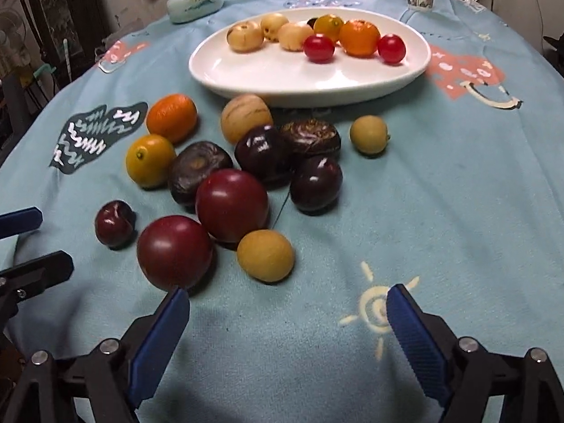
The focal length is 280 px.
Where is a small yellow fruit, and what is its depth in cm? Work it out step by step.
Location: (265, 254)
Endpoints: (240, 240), (291, 271)
Apparent span = sqrt((291 - 240)**2 + (271 - 240)**2) = 60 px
True span ~ 2.9 cm
Distance = focal length * true span / apparent span = 280 * 2.9 / 60 = 13.5 cm
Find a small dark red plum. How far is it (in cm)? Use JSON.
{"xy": [114, 223], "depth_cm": 15.4}
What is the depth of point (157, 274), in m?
0.120
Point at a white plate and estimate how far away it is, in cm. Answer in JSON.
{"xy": [257, 73], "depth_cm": 26.1}
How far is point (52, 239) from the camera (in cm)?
17.0
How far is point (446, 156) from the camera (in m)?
0.175
